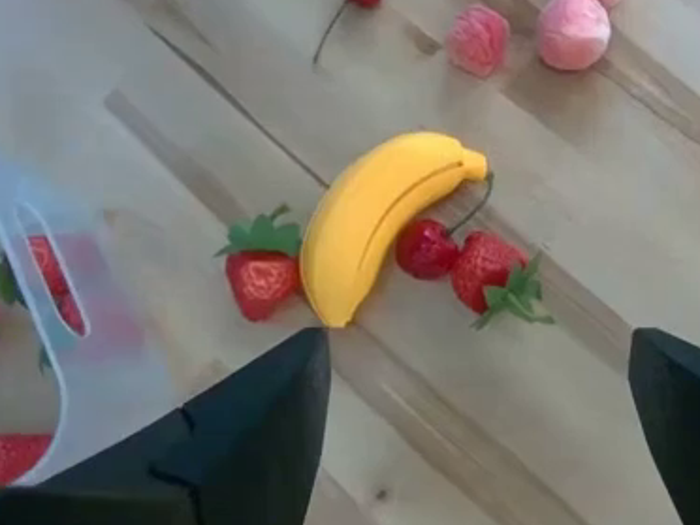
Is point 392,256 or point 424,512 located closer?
point 424,512

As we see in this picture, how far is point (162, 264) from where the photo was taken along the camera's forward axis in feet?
0.982

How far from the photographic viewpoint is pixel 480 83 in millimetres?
278

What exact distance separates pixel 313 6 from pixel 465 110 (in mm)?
95

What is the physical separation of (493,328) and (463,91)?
110mm

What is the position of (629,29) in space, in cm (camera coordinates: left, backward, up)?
(-12.9, -26.5, 10.8)

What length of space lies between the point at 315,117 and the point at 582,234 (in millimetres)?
135

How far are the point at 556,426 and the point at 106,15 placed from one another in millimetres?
298

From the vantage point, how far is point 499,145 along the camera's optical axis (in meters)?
0.270

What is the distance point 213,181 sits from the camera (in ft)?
0.987

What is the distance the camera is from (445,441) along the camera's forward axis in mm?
254

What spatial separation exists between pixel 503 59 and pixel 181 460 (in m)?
0.258

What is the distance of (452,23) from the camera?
287 mm

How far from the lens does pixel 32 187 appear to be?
32.3cm

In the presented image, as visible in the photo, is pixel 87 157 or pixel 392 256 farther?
pixel 87 157

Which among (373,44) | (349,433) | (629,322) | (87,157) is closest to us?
(629,322)

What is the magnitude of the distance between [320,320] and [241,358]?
0.128 ft

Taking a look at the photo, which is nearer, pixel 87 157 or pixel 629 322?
pixel 629 322

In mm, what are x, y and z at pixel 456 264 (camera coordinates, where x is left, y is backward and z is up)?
(-43, -244, -1)

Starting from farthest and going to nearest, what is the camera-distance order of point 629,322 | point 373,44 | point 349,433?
point 373,44
point 349,433
point 629,322

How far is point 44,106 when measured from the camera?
331mm

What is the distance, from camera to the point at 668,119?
0.833 ft

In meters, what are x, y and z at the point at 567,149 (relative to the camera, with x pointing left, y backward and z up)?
(-0.097, -0.263, 0.050)
